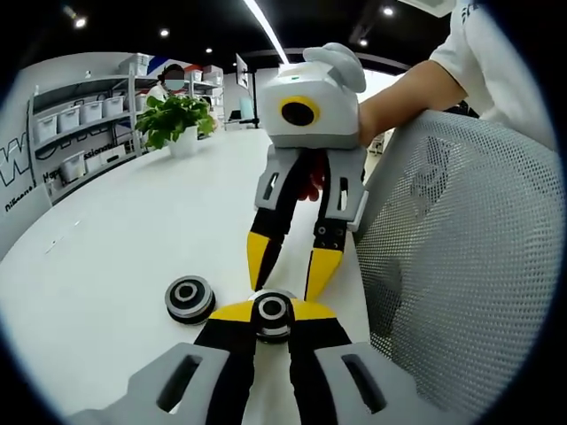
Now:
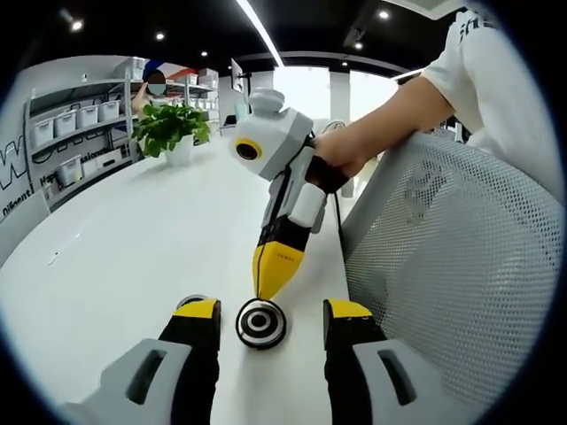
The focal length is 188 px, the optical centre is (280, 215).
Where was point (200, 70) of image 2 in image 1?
[205, 67]
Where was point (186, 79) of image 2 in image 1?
[191, 75]
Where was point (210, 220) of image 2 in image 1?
[212, 206]
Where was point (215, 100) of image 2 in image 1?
[220, 96]
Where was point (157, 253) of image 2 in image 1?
[155, 240]
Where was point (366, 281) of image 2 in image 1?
[380, 271]
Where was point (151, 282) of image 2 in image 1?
[146, 268]
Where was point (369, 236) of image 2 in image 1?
[381, 223]
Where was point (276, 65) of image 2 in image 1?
[281, 61]
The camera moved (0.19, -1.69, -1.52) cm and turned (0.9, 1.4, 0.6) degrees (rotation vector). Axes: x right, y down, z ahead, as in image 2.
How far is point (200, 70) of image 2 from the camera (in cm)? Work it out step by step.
Same point in image 1: (205, 67)
Lens distortion: too large to triangulate
Depth by eye ≈ 331.7 cm
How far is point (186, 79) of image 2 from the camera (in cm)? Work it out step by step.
Same point in image 1: (191, 75)
Lens distortion: too large to triangulate
Depth by eye ≈ 254.7 cm
